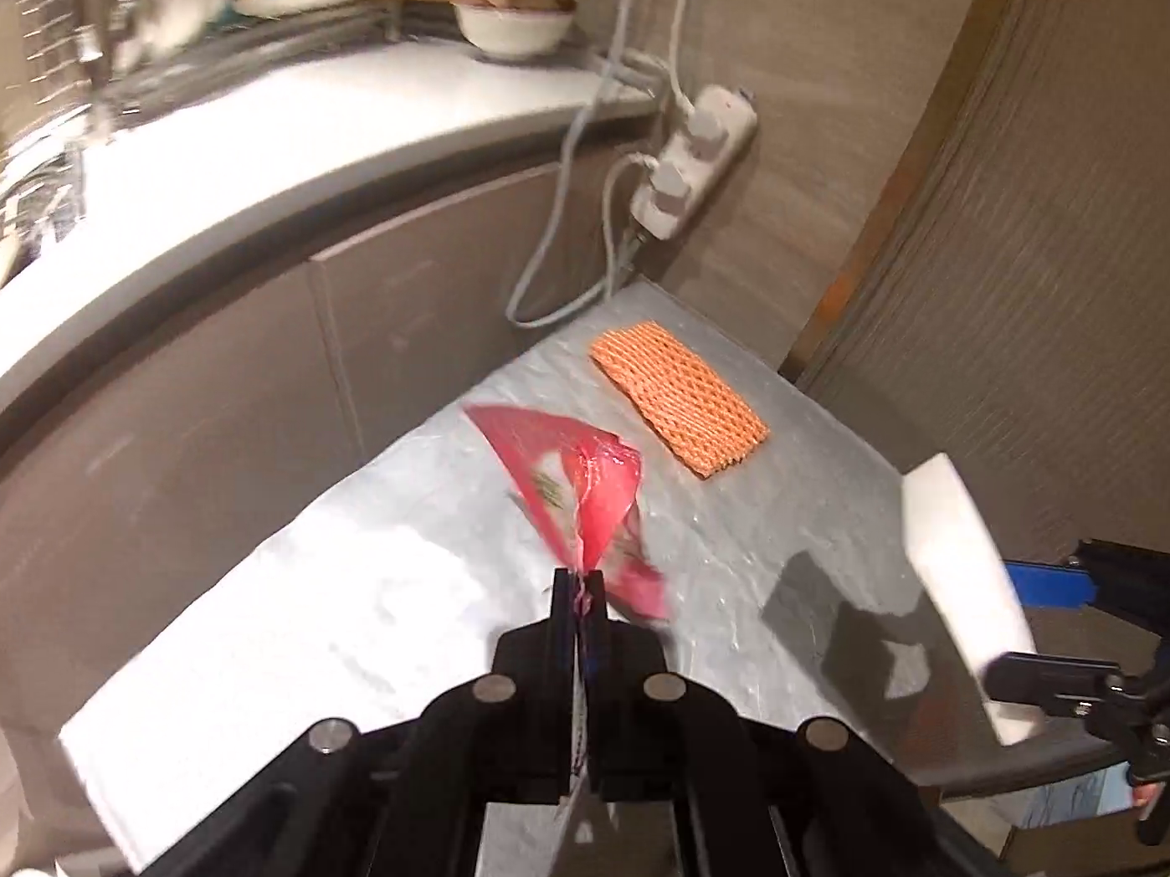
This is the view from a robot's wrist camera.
Prompt: which direction in depth does the red plastic wrapper travel to get to the orange scrap: farther from the camera or closer to it?
1) closer
2) farther
Response: 2

Prompt: vertically in the picture, does the white power strip go down or up to reach the red plastic wrapper?
1) down
2) up
Response: 1

Prompt: Toward the red plastic wrapper: does the white power strip go closer to the camera or farther from the camera?
1) farther
2) closer
Response: 2

